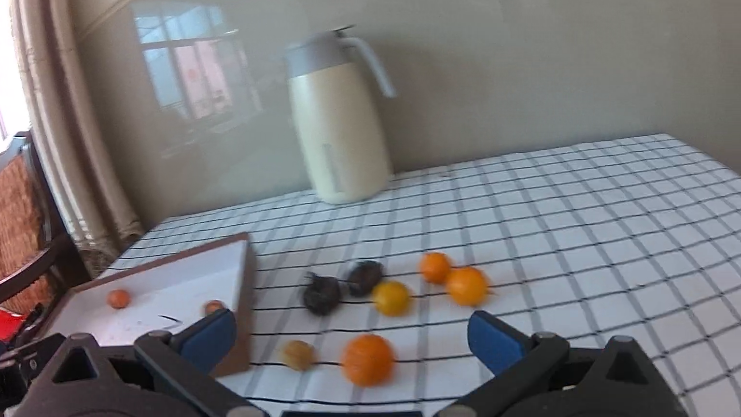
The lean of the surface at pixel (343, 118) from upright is 6 degrees.
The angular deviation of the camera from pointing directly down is 67 degrees.
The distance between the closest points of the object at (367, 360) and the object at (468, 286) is 3 inches.
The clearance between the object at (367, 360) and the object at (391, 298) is 2 inches.
